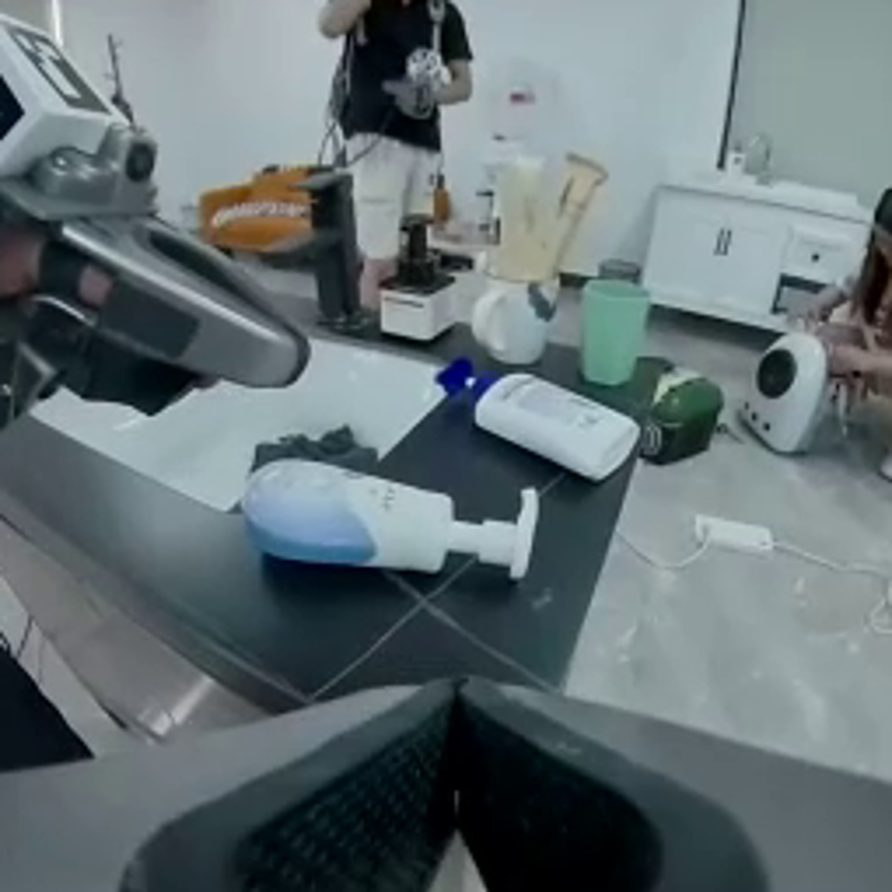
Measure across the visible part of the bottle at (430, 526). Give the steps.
Physical size ≈ 16.9 cm
Endpoints: (242, 503), (533, 540)
Size in the image = sqrt((533 - 242)^2 + (540 - 503)^2) = 293 px
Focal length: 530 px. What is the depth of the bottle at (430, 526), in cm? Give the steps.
Depth = focal length * physical size / size in the image = 530 * 16.9 / 293 = 30.6 cm
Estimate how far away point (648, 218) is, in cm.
279.8
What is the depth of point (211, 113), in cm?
357.8
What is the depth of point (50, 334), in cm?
18.1
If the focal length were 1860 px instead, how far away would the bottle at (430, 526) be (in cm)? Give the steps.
Depth = focal length * physical size / size in the image = 1860 * 16.9 / 293 = 107.3 cm
